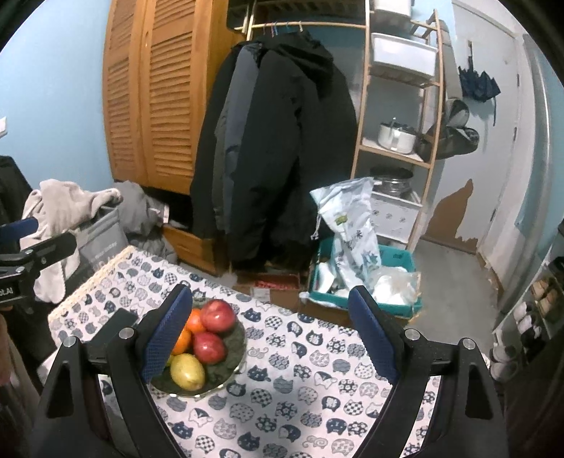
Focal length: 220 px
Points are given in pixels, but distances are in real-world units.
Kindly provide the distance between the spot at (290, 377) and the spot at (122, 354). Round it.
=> 40 cm.
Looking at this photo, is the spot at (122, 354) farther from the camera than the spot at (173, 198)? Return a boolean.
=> False
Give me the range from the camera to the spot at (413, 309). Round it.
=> 54 cm.
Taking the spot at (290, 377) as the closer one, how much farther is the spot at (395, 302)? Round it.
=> 22 cm.
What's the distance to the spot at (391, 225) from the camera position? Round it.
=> 77 cm.
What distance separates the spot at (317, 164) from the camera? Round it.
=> 64 cm.
